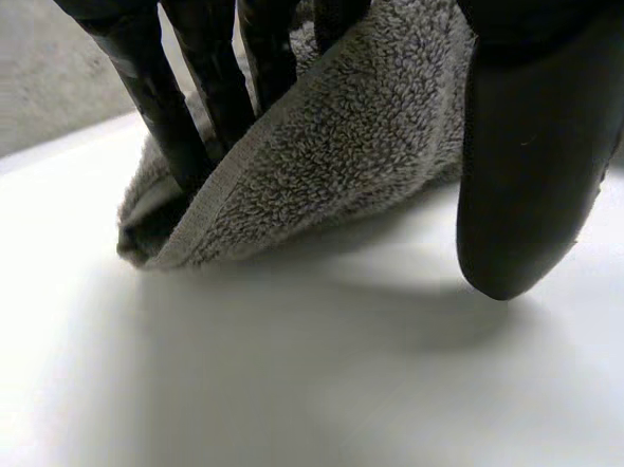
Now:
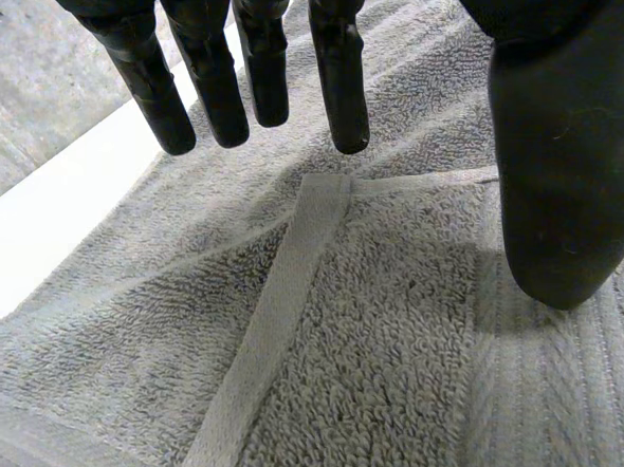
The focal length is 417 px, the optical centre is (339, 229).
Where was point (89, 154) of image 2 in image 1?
[4, 173]
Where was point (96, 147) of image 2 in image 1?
[17, 167]
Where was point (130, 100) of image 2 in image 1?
[87, 128]
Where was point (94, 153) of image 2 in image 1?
[9, 173]
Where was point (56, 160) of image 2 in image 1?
out of view
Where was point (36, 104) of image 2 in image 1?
out of view
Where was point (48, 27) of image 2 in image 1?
[16, 40]
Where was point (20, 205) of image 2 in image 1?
out of view
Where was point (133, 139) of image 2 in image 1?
[50, 169]
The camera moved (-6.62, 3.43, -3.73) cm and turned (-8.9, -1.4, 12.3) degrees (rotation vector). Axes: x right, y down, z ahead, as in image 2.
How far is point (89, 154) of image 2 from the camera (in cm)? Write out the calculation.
Same point in image 1: (4, 173)
Lens distortion: small
With the camera's turn undone = (4, 173) rotated by (8.9, 1.4, -12.3) degrees = (3, 180)
Shift in x = 3 - 89 = -86 px
Pixels from centre = 3 - 339 = -336 px
Depth = (focal length * move right - pixels from centre * move ahead) / shift = (417 * (-6.62) - (-336) * (-3.73)) / (-86) = (-2760.54 - 1253.28) / (-86) = -4013.82 / (-86) = 46.7 cm
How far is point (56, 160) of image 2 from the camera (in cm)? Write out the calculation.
Same point in image 1: out of view, so can't triangulate
Depth: about 50.6 cm
